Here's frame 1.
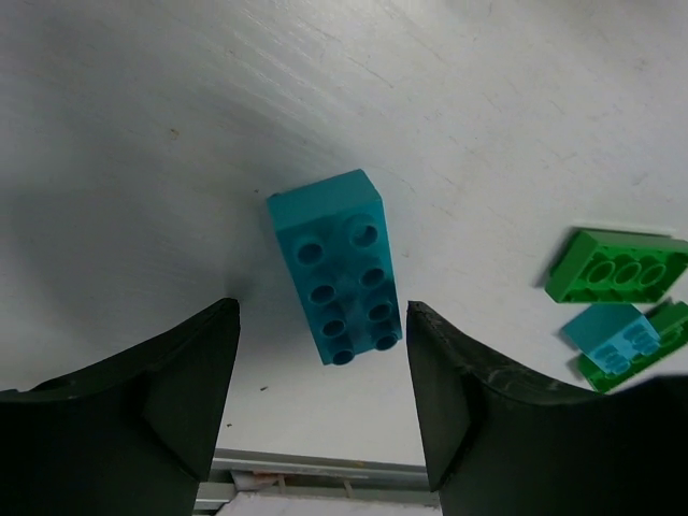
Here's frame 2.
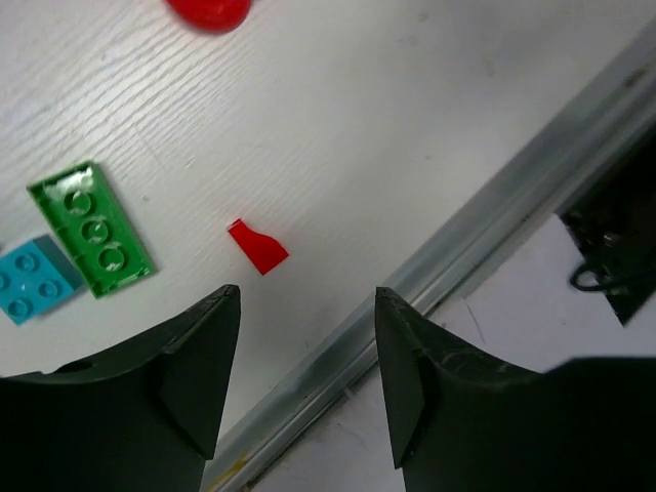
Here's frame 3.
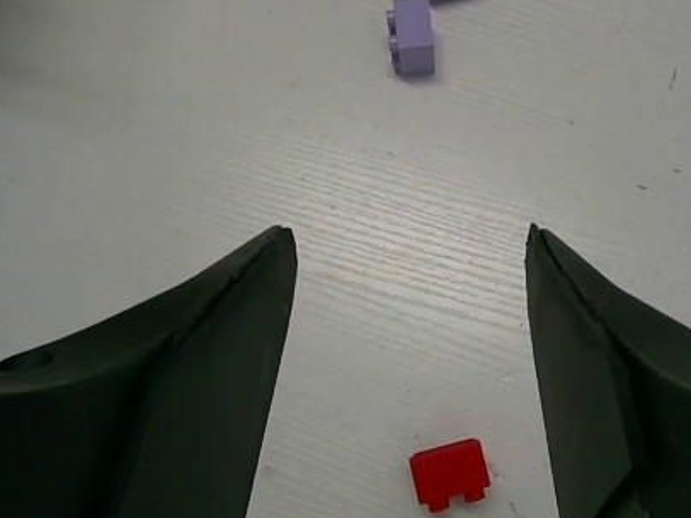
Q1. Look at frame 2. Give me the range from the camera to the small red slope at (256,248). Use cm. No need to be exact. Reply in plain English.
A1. The distance from the camera to the small red slope at (256,248) is 22 centimetres.

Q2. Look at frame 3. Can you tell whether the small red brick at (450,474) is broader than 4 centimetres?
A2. Nope

